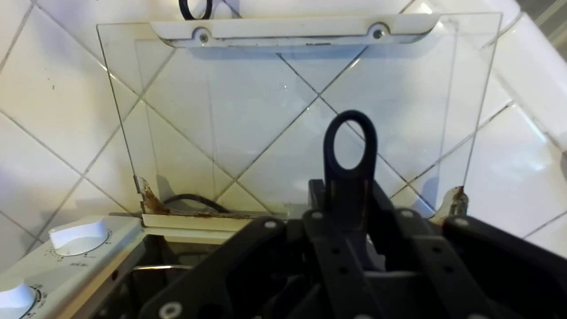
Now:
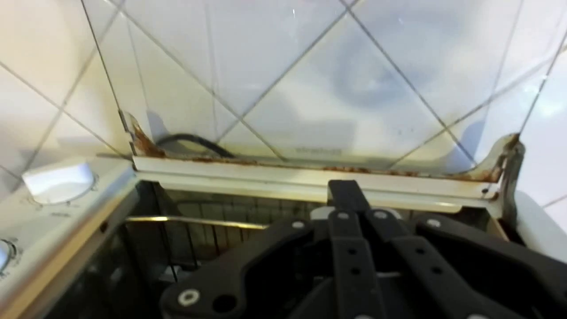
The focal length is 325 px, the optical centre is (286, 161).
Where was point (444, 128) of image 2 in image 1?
[406, 184]
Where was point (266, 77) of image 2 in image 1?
[257, 145]
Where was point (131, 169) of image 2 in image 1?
[140, 225]
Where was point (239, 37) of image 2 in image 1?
[235, 115]
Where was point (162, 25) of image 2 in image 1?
[174, 107]
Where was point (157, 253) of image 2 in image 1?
hidden
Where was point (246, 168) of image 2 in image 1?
[240, 222]
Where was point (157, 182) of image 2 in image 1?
[161, 236]
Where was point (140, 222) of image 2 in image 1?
[146, 270]
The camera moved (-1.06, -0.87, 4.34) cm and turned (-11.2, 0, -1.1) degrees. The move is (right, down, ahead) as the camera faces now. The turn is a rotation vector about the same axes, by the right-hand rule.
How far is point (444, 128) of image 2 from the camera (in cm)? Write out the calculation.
Match in image 1: (406, 184)
Lens distortion: small
Without the rotation = (406, 184) rotated by (11.2, 0, 1.1) degrees = (407, 123)
Disparity in x = 407 − 444 = -37 px
Pixels from centre = 407 − 286 = 121 px
Depth = (focal length × move right − pixels from centre × move ahead) ÷ disparity = (325 × (-1.06) − 121 × 4.34) ÷ (-37) = (-344.5 − 525.14) ÷ (-37) = -869.64 ÷ (-37) = 23.5 cm
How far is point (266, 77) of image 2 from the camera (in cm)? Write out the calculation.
Match in image 1: (257, 145)
Lens distortion: small
Without the rotation = (257, 145) rotated by (11.2, 0, 1.1) degrees = (257, 79)
Disparity in x = 257 − 266 = -9 px, too small to triangulate
Depth by eye ≈ 23.2 cm
